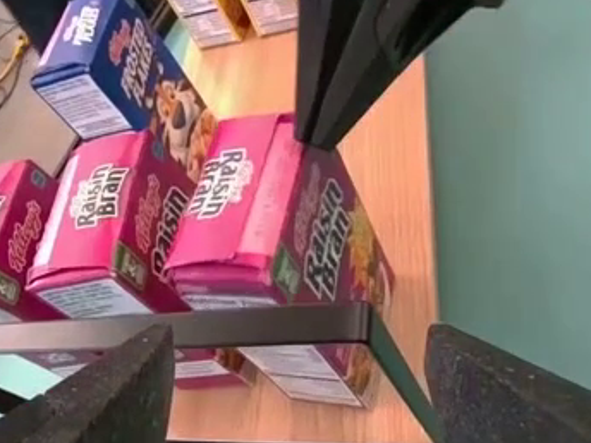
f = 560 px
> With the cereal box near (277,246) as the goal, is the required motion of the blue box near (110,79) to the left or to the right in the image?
right
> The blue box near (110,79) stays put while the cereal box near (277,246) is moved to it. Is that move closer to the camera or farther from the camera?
farther
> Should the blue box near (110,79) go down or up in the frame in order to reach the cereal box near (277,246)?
down
